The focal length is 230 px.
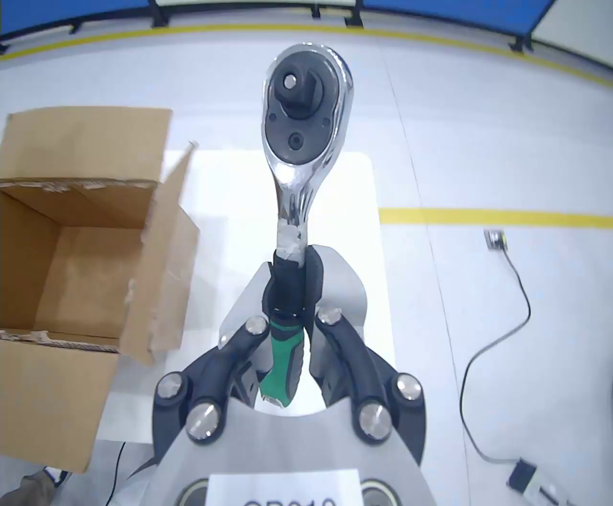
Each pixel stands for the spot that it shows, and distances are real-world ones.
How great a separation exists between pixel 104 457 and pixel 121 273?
2.947 feet

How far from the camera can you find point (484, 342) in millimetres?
1000

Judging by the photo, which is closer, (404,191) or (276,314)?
(276,314)

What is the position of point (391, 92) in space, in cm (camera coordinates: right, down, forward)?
(59.1, -103.7, 149.6)

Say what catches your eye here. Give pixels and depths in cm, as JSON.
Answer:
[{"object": "wrench", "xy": [306, 110], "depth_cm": 8.0}]

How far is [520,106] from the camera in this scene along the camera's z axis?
5.130 feet

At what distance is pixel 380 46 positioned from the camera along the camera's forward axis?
166.7 cm

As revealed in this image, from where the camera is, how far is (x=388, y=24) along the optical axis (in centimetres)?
176.4

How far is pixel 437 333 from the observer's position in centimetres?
100.3

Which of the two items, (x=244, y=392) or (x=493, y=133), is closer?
(x=244, y=392)

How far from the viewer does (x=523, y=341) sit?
1.01 m

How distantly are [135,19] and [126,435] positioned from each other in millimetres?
2672

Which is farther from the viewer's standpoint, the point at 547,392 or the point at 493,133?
the point at 493,133

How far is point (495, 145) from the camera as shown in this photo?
1.41m

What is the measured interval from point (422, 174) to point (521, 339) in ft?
3.08

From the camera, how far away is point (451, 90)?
1553 millimetres

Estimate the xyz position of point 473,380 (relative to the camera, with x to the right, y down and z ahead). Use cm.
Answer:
(72.4, 55.7, 94.5)

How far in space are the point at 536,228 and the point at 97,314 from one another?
6.154ft
